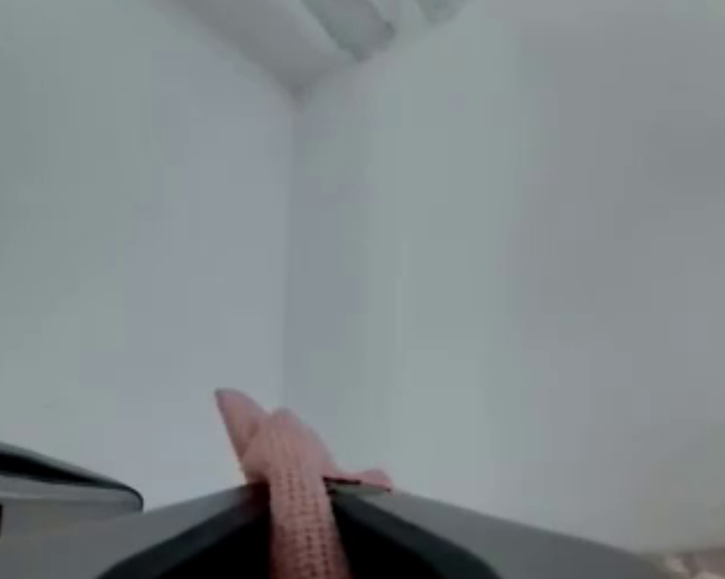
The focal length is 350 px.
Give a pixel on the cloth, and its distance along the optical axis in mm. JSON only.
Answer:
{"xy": [303, 557], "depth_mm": 70}

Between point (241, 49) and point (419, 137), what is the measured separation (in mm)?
579

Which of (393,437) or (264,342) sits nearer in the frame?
(393,437)

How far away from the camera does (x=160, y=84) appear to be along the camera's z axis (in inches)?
24.07

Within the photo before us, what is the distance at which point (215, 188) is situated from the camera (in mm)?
714

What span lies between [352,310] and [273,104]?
659 mm

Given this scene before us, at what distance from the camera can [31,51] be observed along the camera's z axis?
0.368 m

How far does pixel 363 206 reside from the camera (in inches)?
30.77

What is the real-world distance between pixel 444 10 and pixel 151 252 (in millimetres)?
924

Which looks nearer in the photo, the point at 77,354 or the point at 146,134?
the point at 77,354

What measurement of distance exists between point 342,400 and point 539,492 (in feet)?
1.284

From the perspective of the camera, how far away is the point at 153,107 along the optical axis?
0.594m

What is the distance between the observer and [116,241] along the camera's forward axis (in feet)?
1.655

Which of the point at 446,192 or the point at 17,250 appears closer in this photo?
the point at 17,250

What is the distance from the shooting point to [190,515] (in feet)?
0.216

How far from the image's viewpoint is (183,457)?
1.772 feet

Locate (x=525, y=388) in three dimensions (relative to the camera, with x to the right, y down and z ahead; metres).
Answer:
(0.259, 0.153, 0.526)

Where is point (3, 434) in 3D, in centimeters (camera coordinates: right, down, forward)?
(-48.4, 20.0, 30.2)
